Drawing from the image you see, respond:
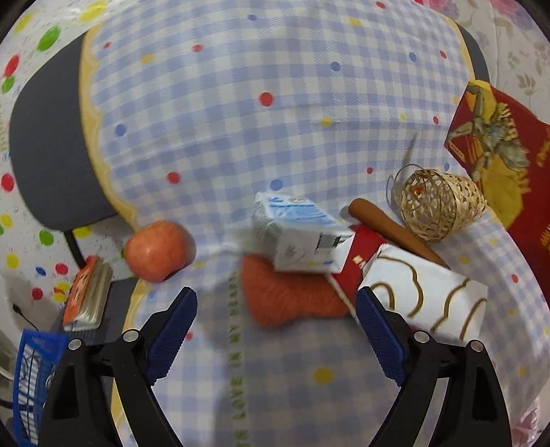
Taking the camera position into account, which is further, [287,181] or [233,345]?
[287,181]

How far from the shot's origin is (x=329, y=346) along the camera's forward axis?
15.4 centimetres

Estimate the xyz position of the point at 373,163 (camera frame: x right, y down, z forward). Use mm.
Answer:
(131, -81, 268)

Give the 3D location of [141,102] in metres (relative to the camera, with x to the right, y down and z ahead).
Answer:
(-0.135, -0.125, 0.173)

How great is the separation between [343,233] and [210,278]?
152mm

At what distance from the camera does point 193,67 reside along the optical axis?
0.167 m

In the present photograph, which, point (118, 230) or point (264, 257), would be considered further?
point (118, 230)

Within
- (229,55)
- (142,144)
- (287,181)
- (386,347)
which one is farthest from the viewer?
(287,181)

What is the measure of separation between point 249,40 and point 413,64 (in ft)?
0.719

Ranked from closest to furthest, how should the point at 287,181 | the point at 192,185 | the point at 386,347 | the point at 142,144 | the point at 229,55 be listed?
the point at 386,347
the point at 229,55
the point at 142,144
the point at 192,185
the point at 287,181

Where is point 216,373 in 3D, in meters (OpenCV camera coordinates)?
(-0.049, 0.124, 0.150)

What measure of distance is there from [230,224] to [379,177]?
210 millimetres

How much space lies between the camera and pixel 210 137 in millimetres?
205

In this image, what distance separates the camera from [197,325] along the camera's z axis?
0.624 feet

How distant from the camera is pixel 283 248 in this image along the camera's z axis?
16.9cm

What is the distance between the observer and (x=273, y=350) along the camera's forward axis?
6.24 inches

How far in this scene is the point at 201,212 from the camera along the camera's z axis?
0.256m

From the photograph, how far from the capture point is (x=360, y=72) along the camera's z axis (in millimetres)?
201

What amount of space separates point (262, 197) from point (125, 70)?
0.722ft

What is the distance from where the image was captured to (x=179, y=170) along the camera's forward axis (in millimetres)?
219

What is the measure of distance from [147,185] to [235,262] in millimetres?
137

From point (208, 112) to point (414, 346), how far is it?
23.2 cm

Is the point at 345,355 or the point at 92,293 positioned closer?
the point at 345,355
